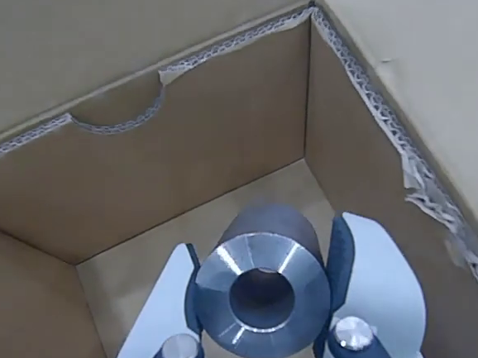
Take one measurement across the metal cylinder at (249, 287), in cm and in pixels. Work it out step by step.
Real size ≈ 3.7 cm
Edges: (191, 303), (324, 267)
Size in the image = √((324 − 191)² + (303 − 267)²) = 138 px
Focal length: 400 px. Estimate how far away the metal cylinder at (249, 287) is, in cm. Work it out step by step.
Depth = focal length × real size ÷ size in the image = 400 × 3.7 ÷ 138 = 10.7 cm
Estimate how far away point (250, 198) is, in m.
0.342
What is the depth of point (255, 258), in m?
0.102
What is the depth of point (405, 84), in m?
0.189
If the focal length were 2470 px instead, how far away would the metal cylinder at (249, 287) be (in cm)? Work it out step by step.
Depth = focal length × real size ÷ size in the image = 2470 × 3.7 ÷ 138 = 66.2 cm
